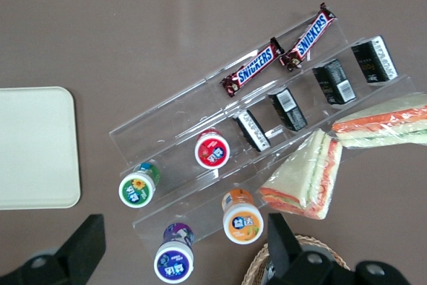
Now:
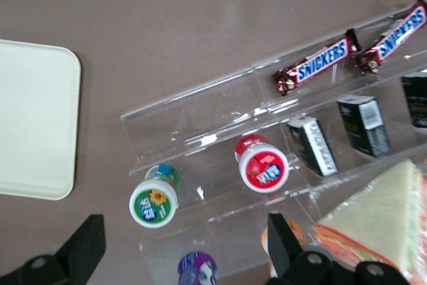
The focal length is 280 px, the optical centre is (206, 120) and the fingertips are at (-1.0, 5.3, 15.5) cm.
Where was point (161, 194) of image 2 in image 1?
[140, 181]
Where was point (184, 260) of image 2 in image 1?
[166, 229]
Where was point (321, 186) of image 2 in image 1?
[261, 159]
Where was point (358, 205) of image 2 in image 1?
[285, 167]
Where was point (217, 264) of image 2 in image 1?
[193, 230]
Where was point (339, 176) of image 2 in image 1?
[272, 150]
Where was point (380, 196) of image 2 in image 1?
[297, 158]
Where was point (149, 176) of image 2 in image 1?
[133, 171]
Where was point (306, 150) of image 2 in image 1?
[245, 134]
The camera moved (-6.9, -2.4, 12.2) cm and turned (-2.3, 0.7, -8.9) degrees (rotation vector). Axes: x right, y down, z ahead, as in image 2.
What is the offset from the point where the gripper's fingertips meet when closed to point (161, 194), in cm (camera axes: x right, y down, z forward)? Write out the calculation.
Match in image 1: (140, 181)
Lens distortion: small
Without the rotation = (140, 181) rotated by (2.3, -0.7, 8.9) degrees = (129, 158)
Parallax in y = 158 − 194 = -36 px
Pixels from centre = 158 − 120 = 38 px
Depth = (focal length × move down − pixels from centre × move ahead) ÷ parallax = (280 × (-2.4) − 38 × 12.2) ÷ (-36) = (-672 − 463.6) ÷ (-36) = -1135.6 ÷ (-36) = 31.5 cm
Right of the camera = (x − centre x) × depth ÷ focal length = (161 − 206) × 31.5 ÷ 280 = -5.1 cm
Down from the camera = (y − centre y) × depth ÷ focal length = (194 − 120) × 31.5 ÷ 280 = 8.3 cm
From the fingertips = (right, down, depth) − fingertips = (-5.1, 8.3, 31.5) − (-1.0, 5.3, 15.5) = (-4.1, 3.0, 16.0) cm
If I closed now, would that point be between the fingertips? no
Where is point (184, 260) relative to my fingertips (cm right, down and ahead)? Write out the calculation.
Match in image 1: (166, 229)
Lens distortion: small
Without the rotation = (166, 229) rotated by (2.3, -0.7, 8.9) degrees = (148, 209)
Parallax in y = 209 − 260 = -51 px
Pixels from centre = 209 − 120 = 89 px
Depth = (focal length × move down − pixels from centre × move ahead) ÷ parallax = (280 × (-2.4) − 89 × 12.2) ÷ (-51) = (-672 − 1085.8) ÷ (-51) = -1757.8 ÷ (-51) = 34.5 cm
Right of the camera ≈ -2.7 cm
Down from the camera ≈ 17.4 cm
From the fingertips = (right, down, depth) − fingertips = (-2.7, 17.4, 34.5) − (-1.0, 5.3, 15.5) = (-1.7, 12.1, 19.0) cm
If I closed now, would that point be between the fingertips? no
